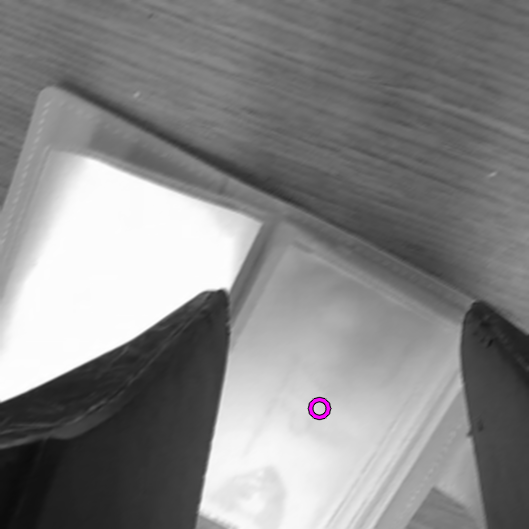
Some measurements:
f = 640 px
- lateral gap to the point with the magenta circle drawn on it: 7 mm to the left
